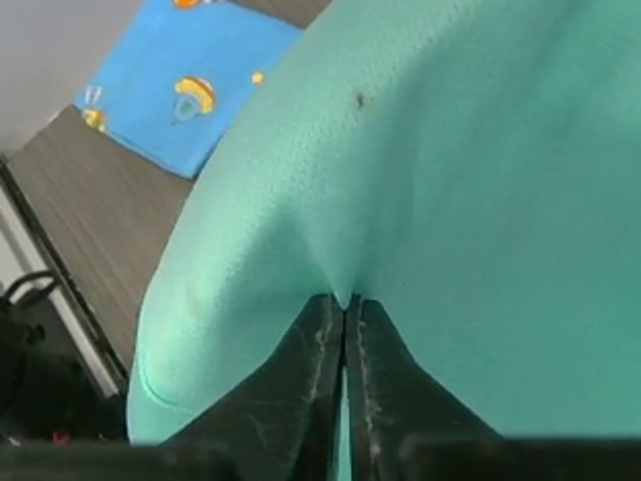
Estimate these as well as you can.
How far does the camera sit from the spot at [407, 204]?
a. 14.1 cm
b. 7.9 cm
a. 14.1 cm
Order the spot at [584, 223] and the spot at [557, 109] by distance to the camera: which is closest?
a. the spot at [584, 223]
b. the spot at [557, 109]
b. the spot at [557, 109]
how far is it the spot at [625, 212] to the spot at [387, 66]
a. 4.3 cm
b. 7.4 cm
b. 7.4 cm
